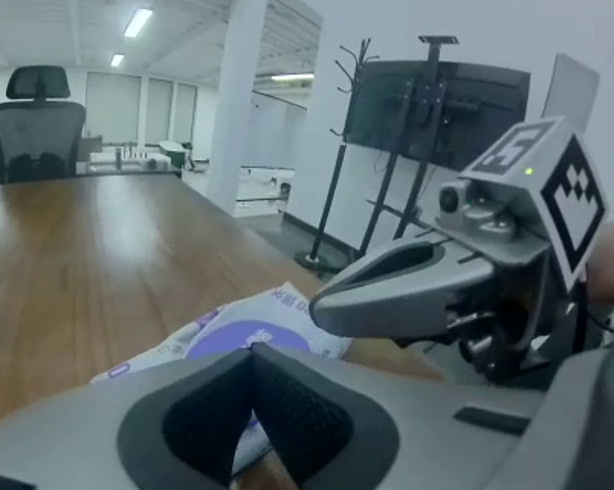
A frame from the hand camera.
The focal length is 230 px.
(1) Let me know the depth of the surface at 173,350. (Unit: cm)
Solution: around 15.0 cm
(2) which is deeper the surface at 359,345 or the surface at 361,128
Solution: the surface at 361,128
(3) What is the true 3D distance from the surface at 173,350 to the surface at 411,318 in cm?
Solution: around 16.5 cm
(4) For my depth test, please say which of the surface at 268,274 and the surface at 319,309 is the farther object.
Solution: the surface at 268,274
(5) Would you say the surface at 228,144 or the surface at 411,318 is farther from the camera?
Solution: the surface at 228,144
